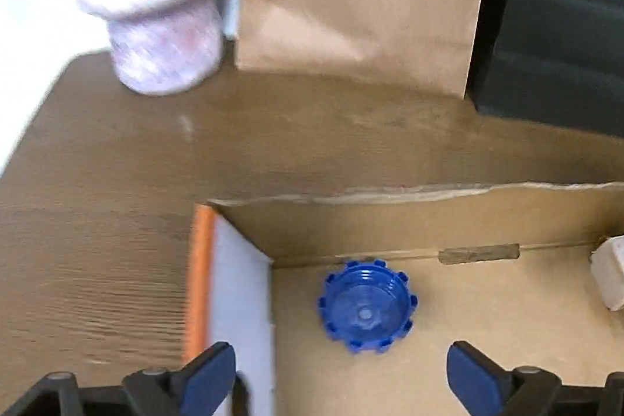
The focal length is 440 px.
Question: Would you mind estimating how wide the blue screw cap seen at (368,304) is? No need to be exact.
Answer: 5 cm

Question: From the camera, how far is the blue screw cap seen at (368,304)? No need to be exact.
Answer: 24 cm

